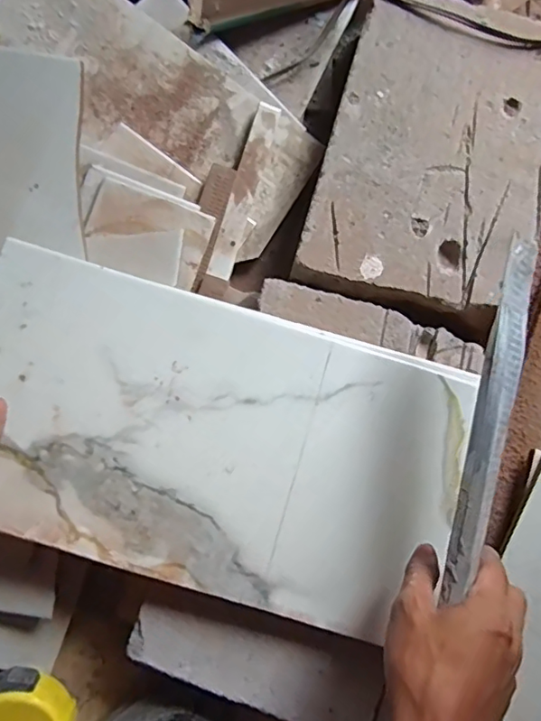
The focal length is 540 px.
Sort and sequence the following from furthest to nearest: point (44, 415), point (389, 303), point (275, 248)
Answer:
point (275, 248), point (389, 303), point (44, 415)

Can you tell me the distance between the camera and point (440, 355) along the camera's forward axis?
0.44 metres

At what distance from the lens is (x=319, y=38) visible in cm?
50.5

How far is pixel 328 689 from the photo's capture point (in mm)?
409

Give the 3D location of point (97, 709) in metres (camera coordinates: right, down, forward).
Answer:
(-0.142, 0.283, 0.467)

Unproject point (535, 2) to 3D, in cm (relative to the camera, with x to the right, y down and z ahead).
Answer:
(28.4, -38.5, 55.6)

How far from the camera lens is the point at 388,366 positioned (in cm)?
41.4

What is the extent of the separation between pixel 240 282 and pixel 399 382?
18.7cm

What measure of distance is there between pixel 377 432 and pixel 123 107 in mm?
353

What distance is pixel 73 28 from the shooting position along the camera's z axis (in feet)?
1.48

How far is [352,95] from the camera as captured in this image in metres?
0.47

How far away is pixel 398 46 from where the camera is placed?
1.558 feet

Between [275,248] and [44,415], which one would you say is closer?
[44,415]

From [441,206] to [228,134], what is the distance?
0.665ft

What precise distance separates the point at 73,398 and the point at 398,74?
392 mm

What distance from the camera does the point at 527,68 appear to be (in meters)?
0.48

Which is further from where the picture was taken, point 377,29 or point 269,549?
point 377,29

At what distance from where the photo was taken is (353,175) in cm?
46.1

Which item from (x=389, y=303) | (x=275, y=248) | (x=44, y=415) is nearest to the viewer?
(x=44, y=415)

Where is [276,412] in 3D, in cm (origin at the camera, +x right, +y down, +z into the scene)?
(0.5, 3.8, 40.6)

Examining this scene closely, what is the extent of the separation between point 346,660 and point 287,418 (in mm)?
179

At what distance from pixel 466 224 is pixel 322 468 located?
0.788 feet

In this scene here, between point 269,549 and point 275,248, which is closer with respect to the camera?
point 269,549
